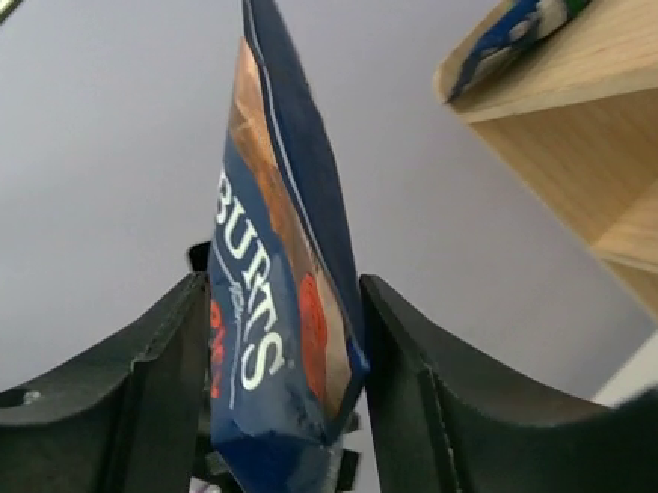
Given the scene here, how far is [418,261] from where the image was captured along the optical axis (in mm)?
828

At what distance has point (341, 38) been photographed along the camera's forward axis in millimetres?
779

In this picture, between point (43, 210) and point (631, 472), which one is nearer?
point (631, 472)

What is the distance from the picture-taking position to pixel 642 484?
1.57 inches

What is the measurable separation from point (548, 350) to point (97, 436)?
88.2cm

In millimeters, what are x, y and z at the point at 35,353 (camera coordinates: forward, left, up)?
(781, 397, -145)

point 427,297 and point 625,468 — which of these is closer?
point 625,468

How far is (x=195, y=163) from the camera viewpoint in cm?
78.0

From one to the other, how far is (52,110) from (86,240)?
0.585 feet

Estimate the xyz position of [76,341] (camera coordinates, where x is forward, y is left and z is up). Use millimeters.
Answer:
(787, 343, -129)

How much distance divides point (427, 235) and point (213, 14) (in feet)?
1.36

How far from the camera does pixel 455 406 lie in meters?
0.07

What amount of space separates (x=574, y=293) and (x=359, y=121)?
39.1 cm

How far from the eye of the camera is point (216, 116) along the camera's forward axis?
30.55 inches

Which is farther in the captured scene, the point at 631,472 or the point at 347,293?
the point at 347,293

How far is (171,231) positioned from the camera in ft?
2.58

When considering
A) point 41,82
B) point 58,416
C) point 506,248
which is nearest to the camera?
point 58,416

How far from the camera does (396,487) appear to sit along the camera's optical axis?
10.7 cm

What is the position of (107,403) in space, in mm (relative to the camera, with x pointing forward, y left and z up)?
(72, 27, -19)

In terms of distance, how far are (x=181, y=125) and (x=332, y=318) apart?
0.70 m

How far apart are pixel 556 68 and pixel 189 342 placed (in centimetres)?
44.4

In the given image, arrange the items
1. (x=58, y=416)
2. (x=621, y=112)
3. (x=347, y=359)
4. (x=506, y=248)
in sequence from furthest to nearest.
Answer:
(x=506, y=248)
(x=621, y=112)
(x=347, y=359)
(x=58, y=416)

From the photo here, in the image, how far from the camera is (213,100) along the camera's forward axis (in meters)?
0.77
